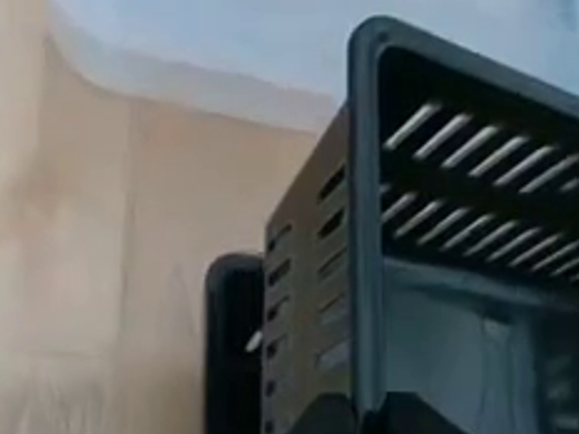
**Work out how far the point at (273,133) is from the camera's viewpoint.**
0.259 metres

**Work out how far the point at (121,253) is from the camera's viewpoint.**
0.229 metres

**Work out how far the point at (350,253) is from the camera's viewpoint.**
0.111 metres

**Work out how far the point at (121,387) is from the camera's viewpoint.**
0.214 metres

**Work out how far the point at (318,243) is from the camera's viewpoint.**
0.125 metres

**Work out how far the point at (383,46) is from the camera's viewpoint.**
0.124 metres

